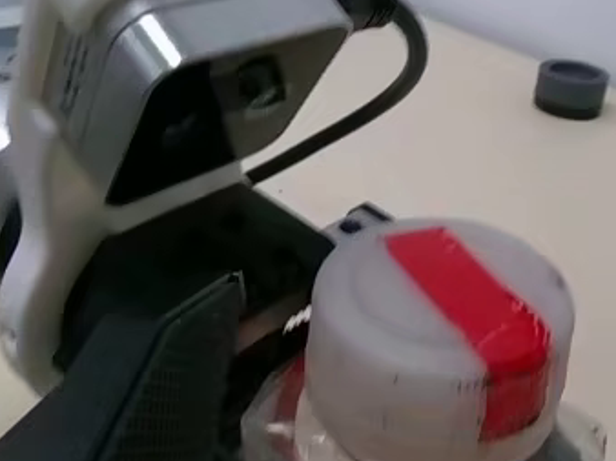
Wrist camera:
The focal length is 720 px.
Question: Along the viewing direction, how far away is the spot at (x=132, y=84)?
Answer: It's about 111 millimeters away.

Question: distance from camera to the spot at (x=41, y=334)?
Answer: It's 162 millimeters away.

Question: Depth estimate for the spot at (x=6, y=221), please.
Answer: The spot at (x=6, y=221) sits about 175 millimeters away.

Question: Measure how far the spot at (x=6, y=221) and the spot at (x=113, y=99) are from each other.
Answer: Approximately 74 millimeters.

